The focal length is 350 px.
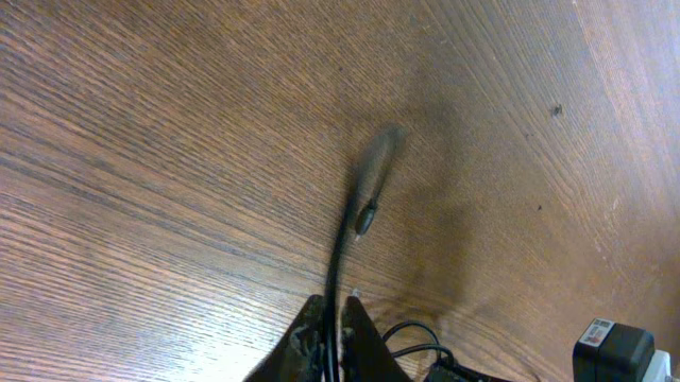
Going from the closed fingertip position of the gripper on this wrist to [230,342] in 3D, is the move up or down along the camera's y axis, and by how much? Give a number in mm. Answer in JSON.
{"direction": "down", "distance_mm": 40}

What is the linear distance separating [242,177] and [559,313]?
1.236ft

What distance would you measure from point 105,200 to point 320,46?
110mm

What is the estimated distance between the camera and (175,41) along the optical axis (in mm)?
129

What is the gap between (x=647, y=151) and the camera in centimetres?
39.3

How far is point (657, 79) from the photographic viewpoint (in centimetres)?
36.3

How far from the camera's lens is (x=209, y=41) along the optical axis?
135mm

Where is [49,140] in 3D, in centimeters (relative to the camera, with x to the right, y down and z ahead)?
(-9.9, -1.7, 11.6)

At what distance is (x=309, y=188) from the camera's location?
6.82 inches

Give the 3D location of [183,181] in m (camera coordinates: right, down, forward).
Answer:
(-0.065, -0.004, 0.141)

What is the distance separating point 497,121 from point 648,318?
0.561 meters

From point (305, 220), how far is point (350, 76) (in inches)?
2.96

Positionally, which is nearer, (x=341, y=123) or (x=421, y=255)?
(x=341, y=123)

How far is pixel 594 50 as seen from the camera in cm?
28.5

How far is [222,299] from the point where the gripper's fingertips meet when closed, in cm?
8.8

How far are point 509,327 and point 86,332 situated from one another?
320 mm

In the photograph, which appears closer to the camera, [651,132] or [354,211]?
[354,211]

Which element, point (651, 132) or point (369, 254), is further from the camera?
point (651, 132)

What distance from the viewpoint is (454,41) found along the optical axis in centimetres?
20.1

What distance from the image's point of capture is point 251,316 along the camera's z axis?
172mm

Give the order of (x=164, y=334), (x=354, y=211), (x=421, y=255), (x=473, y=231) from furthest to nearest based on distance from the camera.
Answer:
1. (x=473, y=231)
2. (x=421, y=255)
3. (x=354, y=211)
4. (x=164, y=334)

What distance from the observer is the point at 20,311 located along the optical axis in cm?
12.3

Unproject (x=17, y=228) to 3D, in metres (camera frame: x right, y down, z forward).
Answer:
(-0.111, 0.013, 0.117)

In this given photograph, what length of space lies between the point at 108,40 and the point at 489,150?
0.222m

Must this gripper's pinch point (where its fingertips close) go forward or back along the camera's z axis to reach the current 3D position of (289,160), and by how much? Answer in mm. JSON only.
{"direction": "forward", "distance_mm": 69}

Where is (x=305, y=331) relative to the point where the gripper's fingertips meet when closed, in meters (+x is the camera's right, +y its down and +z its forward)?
(-0.006, -0.005, -0.024)

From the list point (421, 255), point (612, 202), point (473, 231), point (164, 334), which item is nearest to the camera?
point (164, 334)
